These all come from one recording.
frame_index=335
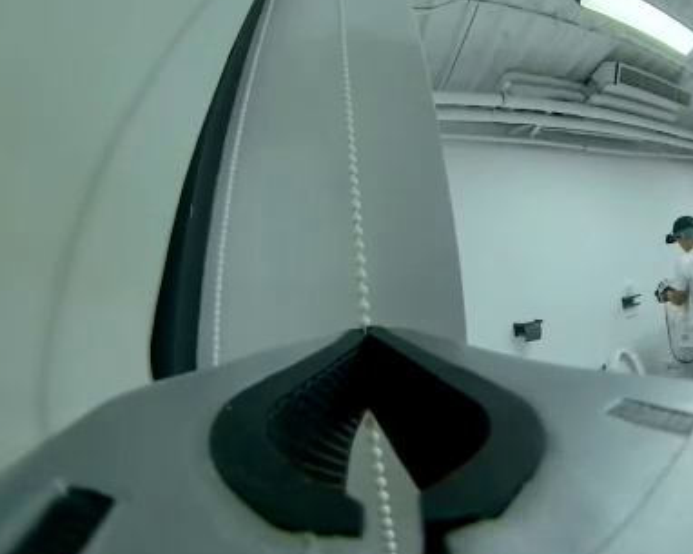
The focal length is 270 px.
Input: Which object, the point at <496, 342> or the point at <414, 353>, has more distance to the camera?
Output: point at <496, 342>
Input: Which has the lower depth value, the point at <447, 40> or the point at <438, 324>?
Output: point at <438, 324>
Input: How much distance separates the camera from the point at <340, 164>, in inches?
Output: 9.4
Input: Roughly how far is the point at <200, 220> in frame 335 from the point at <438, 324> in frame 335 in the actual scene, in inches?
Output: 8.6
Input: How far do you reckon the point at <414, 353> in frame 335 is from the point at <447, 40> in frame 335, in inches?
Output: 75.2
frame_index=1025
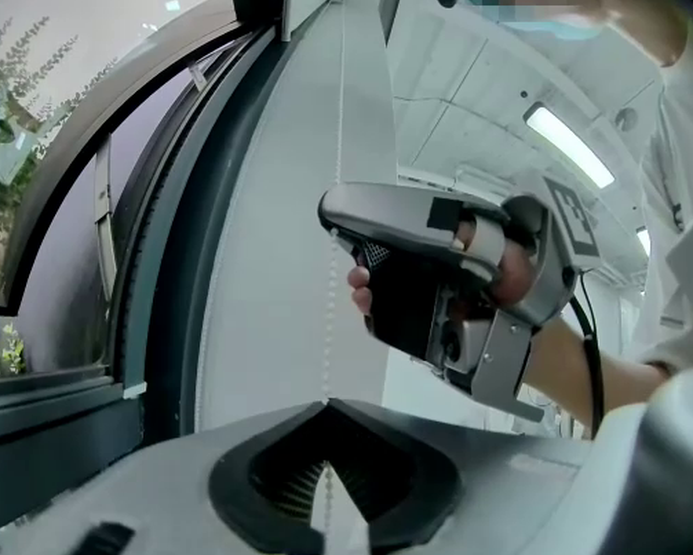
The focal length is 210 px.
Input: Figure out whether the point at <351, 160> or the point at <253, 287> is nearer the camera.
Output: point at <253, 287>
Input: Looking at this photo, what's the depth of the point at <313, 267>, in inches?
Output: 9.6
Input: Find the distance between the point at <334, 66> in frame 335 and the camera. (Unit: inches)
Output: 9.9
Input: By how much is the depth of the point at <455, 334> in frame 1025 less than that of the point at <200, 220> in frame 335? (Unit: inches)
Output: 4.3
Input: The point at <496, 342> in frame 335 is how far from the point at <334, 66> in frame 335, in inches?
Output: 72.8
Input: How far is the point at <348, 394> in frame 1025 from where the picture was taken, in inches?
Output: 8.5
